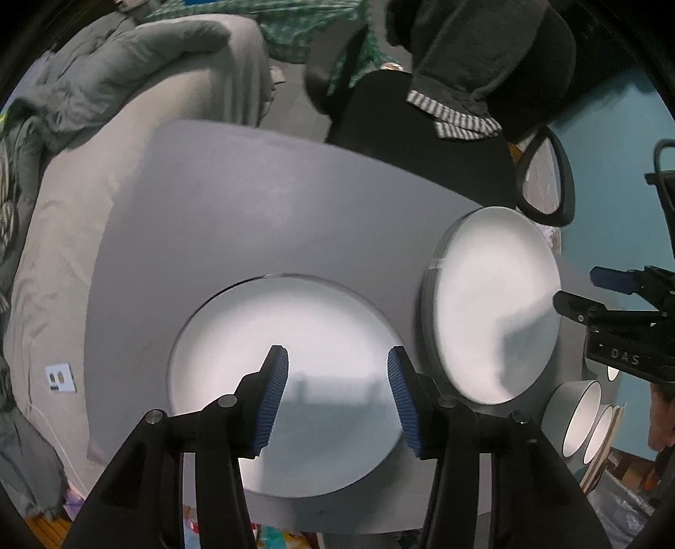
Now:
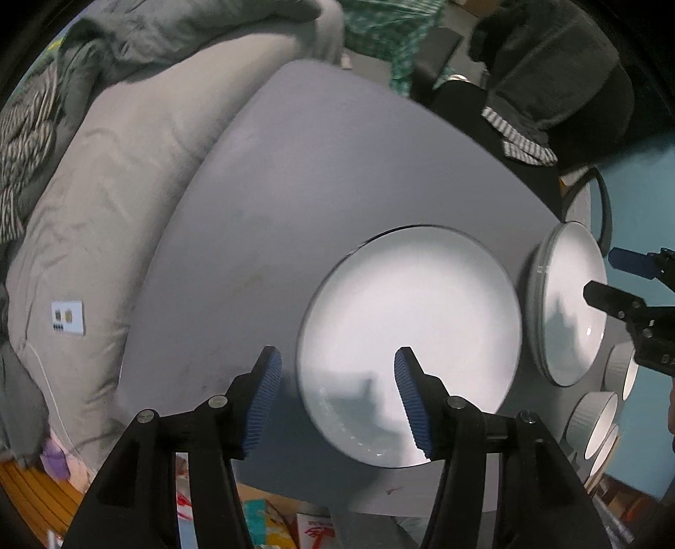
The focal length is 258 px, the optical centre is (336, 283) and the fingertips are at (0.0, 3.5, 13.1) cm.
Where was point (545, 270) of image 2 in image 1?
[437, 265]
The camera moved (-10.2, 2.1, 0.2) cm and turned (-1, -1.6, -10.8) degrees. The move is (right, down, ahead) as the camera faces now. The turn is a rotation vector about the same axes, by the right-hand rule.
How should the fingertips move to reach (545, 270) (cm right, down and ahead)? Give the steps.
In image 1: (437, 265)
Lens distortion: too large to triangulate
Depth by eye ≈ 16.6 cm
Right of the camera ≈ 17.8 cm
Down from the camera ≈ -1.1 cm
From the fingertips = (right, down, depth) − fingertips = (17.8, -1.1, 16.6) − (0.0, 3.5, 13.1) = (17.8, -4.6, 3.5) cm
If I closed now, would that point be between the fingertips? no
